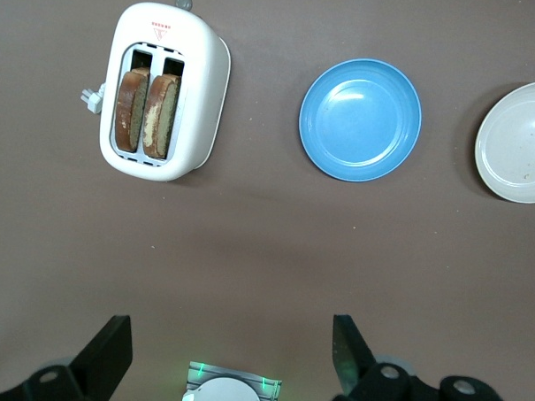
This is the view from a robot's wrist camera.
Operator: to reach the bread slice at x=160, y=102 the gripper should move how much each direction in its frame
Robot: 10.2 centimeters to the left, 14.7 centimeters up and 25.3 centimeters forward.
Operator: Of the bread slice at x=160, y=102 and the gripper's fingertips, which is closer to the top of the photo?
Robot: The bread slice at x=160, y=102.
